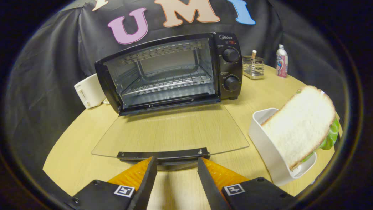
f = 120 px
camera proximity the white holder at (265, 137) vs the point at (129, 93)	the white holder at (265, 137)
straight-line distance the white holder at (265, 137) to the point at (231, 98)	185 mm
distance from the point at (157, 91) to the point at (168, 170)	265 mm
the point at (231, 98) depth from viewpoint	301 mm
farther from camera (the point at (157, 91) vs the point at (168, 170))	the point at (157, 91)
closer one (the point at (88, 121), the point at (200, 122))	the point at (200, 122)
